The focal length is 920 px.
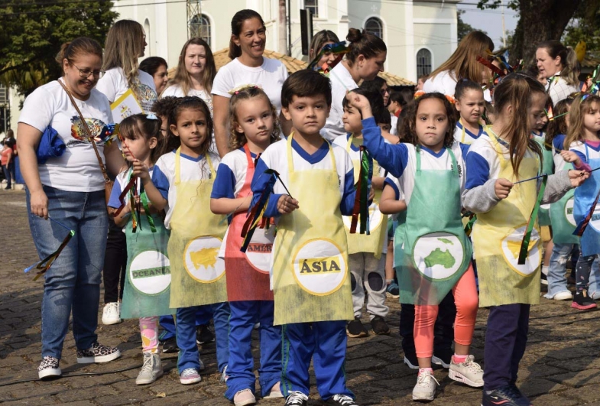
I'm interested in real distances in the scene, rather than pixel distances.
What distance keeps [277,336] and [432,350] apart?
966 millimetres

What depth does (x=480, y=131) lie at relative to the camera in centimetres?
677

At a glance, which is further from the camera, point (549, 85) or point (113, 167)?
point (549, 85)

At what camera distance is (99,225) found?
604 cm

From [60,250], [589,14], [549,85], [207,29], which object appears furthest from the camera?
[207,29]

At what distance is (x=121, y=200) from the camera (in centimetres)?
554

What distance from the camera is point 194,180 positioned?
5461mm

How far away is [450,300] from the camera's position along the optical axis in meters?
5.52

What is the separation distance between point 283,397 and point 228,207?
1081mm

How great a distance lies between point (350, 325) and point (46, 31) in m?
39.1

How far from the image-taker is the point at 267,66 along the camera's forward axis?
6434mm

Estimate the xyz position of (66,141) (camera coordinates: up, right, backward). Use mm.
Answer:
(386, -1471, -5777)

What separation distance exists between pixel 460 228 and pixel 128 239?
6.86ft

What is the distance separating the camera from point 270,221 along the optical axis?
4.66 metres

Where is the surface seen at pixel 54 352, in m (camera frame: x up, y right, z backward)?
(-0.95, -1.56, -5.81)

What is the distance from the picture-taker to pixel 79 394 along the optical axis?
211 inches

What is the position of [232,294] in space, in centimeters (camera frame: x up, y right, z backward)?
(-50, -36, -494)

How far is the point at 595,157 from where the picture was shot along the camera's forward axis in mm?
7379

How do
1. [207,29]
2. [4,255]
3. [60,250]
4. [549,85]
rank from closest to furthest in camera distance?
[60,250]
[549,85]
[4,255]
[207,29]

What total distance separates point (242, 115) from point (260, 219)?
73 cm

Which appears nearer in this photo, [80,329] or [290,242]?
[290,242]

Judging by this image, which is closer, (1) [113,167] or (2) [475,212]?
(2) [475,212]

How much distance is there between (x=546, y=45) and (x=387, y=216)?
2.96m
